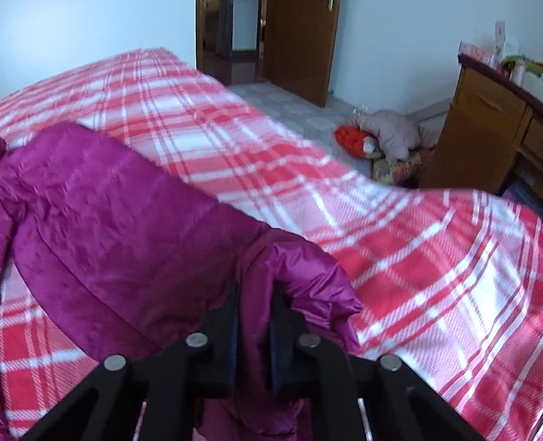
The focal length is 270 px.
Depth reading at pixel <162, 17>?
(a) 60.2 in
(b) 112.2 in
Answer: (a)
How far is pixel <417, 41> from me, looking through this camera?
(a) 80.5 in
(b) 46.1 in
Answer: (b)
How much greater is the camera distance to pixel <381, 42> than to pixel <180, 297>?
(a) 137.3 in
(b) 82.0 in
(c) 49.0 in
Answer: (c)
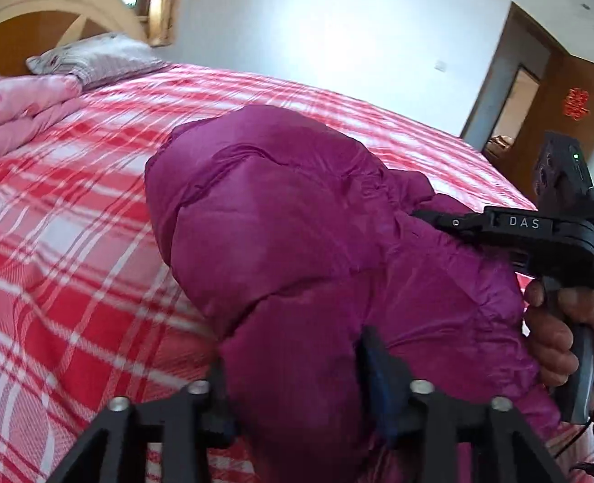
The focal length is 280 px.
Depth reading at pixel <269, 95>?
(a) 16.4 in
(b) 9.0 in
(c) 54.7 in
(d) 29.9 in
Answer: (d)
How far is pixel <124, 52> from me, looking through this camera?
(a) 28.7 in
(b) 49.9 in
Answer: (a)
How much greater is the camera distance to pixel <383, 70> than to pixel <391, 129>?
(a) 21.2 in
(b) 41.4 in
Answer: (b)
